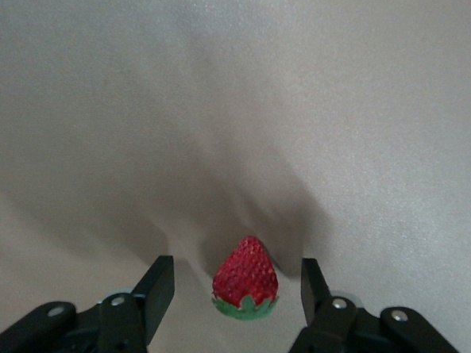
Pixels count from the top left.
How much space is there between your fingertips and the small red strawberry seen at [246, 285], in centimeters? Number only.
3.4
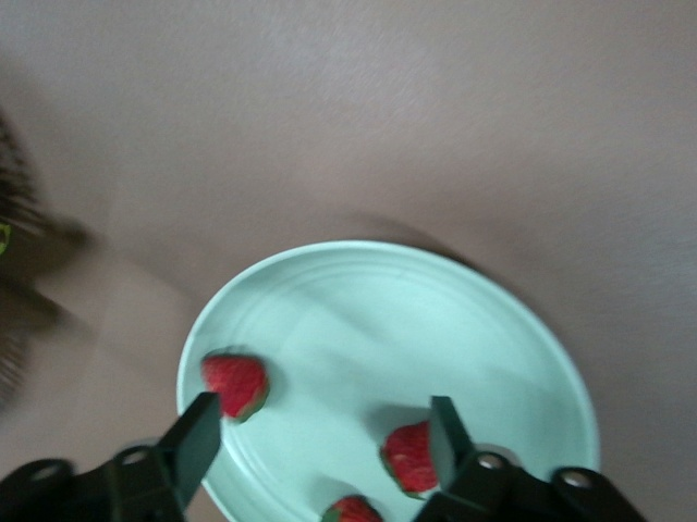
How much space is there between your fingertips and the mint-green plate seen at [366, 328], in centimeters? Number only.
5.7
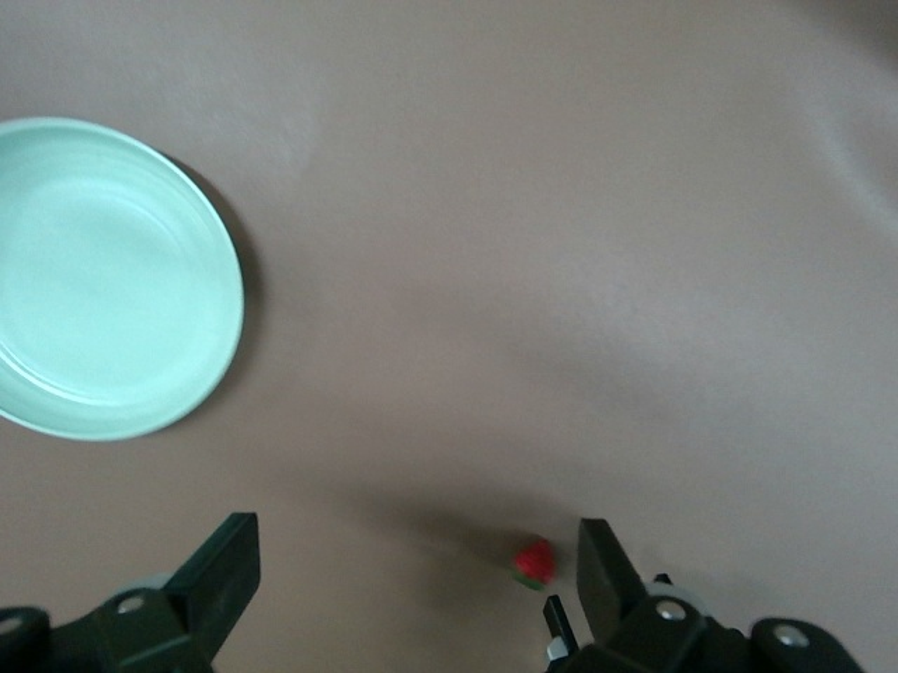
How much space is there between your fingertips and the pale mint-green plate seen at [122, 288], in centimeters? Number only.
30.0
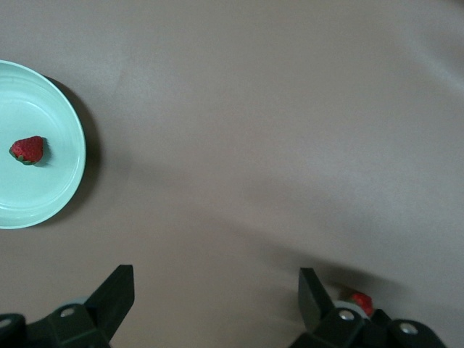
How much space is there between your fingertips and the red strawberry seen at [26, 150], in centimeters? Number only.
30.2
